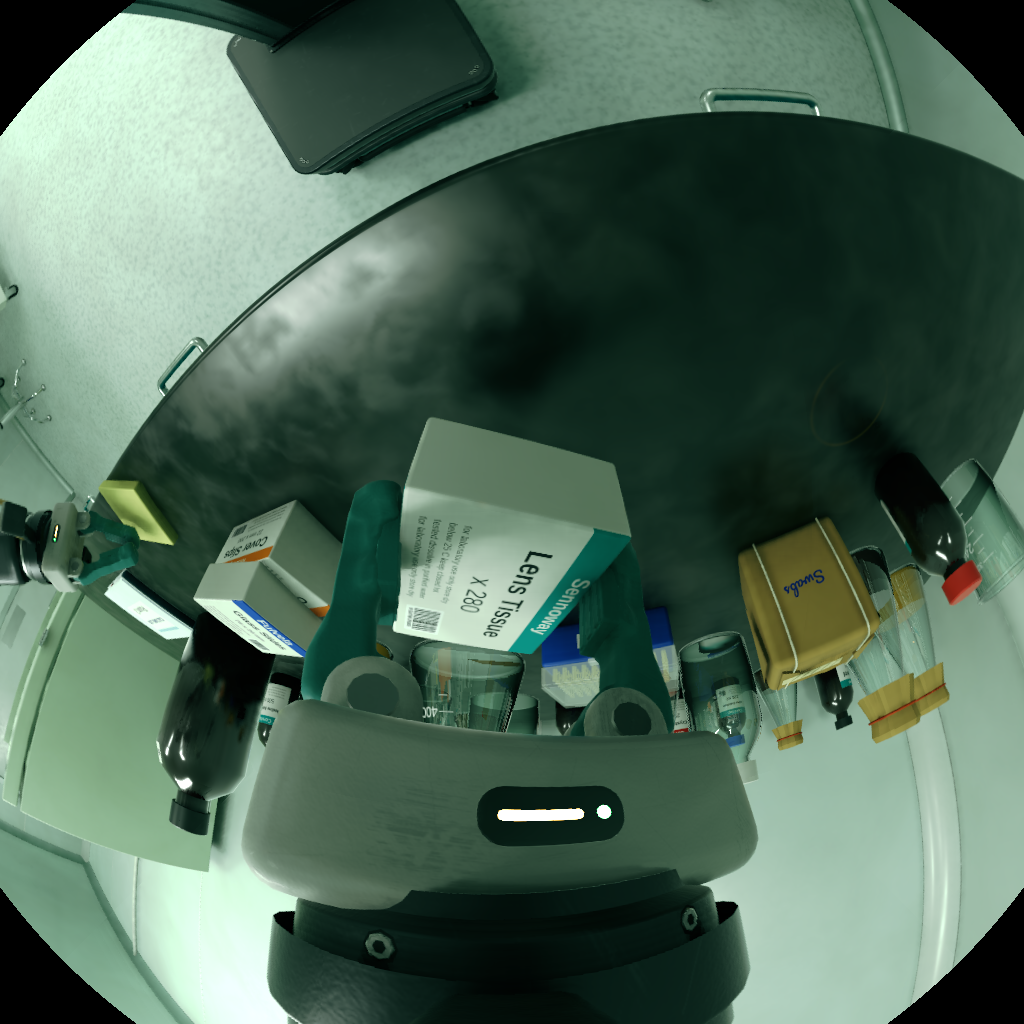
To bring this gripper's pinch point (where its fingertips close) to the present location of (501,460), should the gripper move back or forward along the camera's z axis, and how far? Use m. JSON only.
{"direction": "back", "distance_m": 0.025}

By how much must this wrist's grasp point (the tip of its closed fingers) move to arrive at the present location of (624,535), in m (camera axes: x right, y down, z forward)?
(0.033, -0.002, -0.030)

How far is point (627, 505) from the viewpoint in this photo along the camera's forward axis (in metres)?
0.23

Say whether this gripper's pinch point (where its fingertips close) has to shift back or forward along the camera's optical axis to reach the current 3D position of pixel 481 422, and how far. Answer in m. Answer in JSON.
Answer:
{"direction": "forward", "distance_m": 0.065}

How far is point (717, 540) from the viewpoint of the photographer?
251 mm

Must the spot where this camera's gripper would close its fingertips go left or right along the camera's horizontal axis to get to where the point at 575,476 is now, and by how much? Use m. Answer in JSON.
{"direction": "right", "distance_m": 0.022}

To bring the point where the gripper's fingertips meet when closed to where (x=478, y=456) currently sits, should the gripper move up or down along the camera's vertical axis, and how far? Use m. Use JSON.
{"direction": "up", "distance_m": 0.022}

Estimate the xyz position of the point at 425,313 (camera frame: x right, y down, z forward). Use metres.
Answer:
(-0.037, -0.085, 0.145)

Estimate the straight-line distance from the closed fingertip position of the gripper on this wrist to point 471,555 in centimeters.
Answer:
2.4

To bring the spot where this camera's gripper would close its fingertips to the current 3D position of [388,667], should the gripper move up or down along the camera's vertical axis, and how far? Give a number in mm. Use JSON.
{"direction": "down", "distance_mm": 21}

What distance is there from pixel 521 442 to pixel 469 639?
0.08 m

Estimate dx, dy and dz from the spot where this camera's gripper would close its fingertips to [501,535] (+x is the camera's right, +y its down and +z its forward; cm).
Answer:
(0.2, -0.2, -3.0)

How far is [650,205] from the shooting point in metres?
0.11

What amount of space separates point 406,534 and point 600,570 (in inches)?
2.08

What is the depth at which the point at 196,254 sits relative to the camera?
0.66 metres

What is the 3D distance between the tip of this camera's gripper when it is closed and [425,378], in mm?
91

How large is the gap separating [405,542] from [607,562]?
54mm

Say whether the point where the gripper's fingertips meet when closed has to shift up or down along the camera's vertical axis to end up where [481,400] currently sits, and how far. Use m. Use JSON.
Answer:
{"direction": "up", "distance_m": 0.061}

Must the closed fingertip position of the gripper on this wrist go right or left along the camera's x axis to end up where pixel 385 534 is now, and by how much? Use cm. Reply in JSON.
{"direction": "left", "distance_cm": 2.8}

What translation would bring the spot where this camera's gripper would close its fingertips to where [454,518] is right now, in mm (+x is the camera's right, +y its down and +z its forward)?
(-9, -6, -34)
